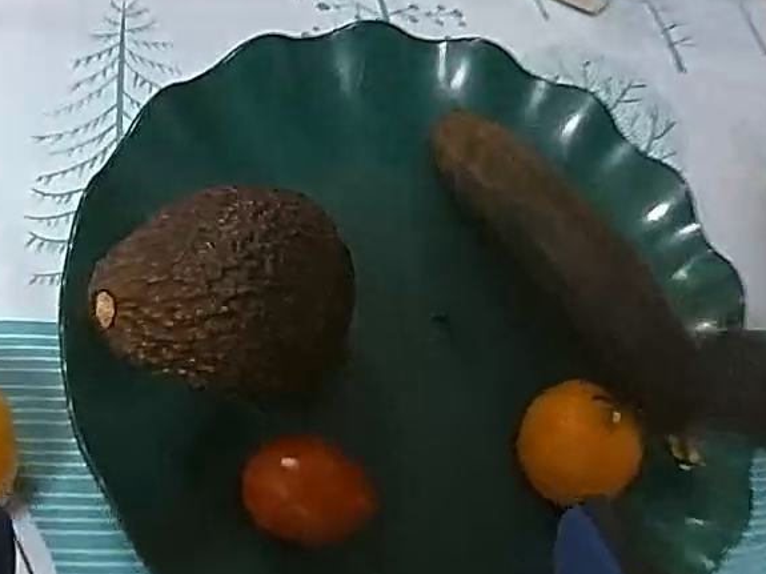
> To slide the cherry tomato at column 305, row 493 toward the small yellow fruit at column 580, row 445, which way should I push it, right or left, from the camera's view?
right
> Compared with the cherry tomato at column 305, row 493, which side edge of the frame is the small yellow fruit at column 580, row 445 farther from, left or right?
left
